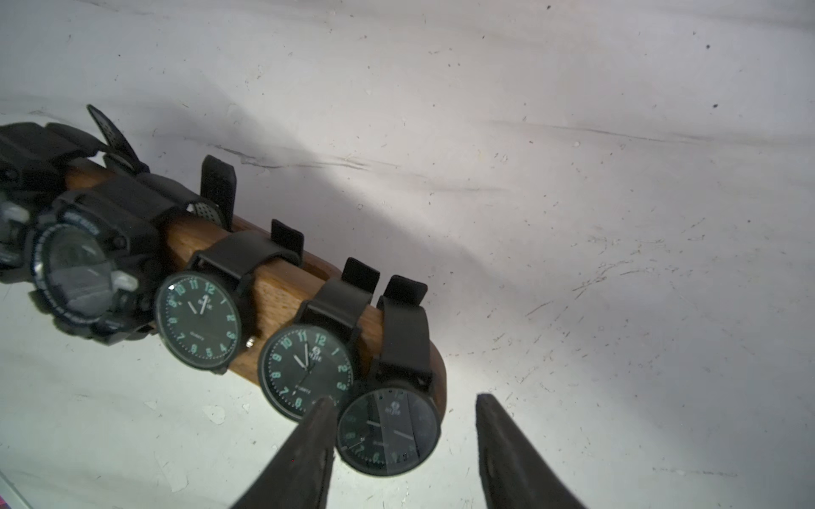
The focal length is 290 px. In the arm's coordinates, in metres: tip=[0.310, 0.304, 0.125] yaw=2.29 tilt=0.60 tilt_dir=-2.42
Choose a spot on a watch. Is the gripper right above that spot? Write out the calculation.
Watch: pixel (388, 430)
Spot straight below the gripper: (403, 403)
Error right in the image ≈ -0.006 m
Error up in the image ≈ -0.010 m
Image right, in the arm's axes = (cos(yaw), sin(yaw)) = (cos(2.29), sin(2.29)) = (-0.659, 0.752)
Image up, in the arm's axes = (-sin(yaw), cos(yaw)) = (-0.752, -0.659)
Move = error right × image right + error up × image up = -0.006 × (-0.659, 0.752) + (-0.010) × (-0.752, -0.659) = (0.011, 0.002) m
New position = tip + move = (0.310, 0.304) + (0.011, 0.002) = (0.321, 0.306) m
Distance to move = √(0.011² + 0.002²) = 0.011 m
Lined up (within 0.02 m)? 0.011 < 0.02, so yes
